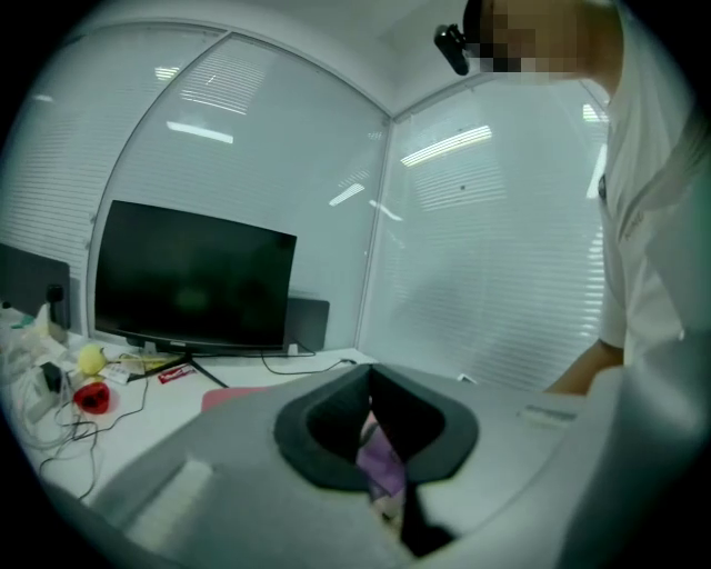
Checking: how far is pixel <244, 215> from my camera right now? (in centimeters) 56.7 cm
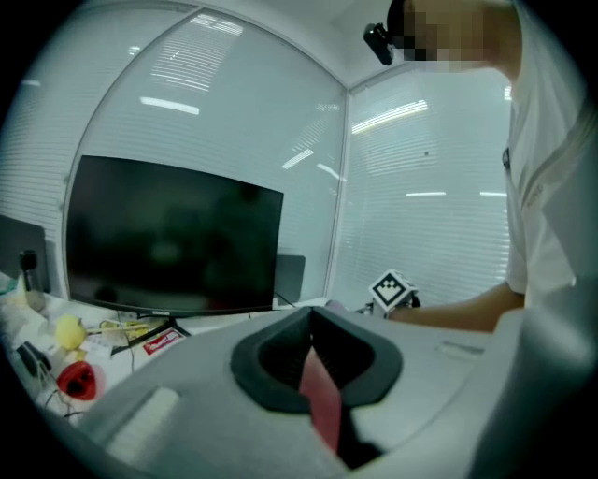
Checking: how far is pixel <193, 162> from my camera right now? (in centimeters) 39.9 cm
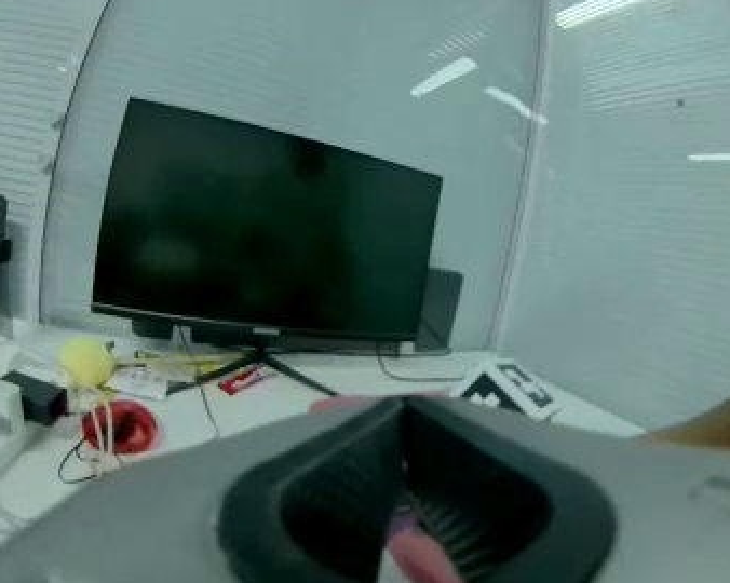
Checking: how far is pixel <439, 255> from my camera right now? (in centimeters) 97.7 cm
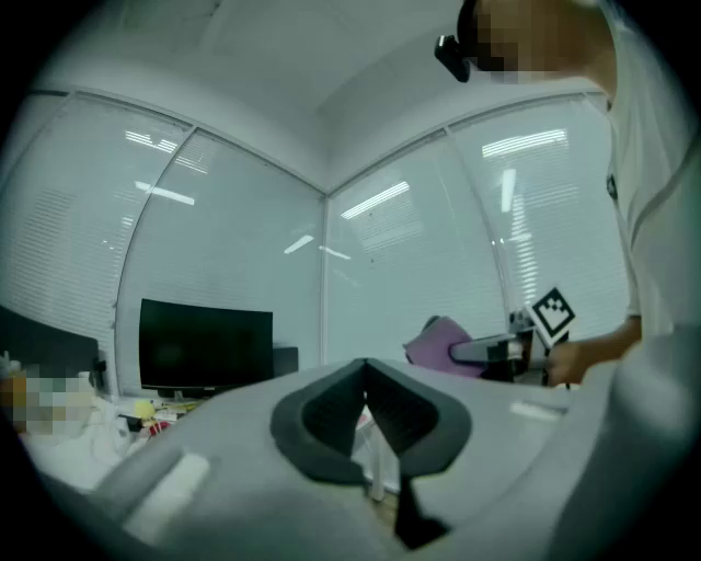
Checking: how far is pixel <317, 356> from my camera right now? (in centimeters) 124.5 cm
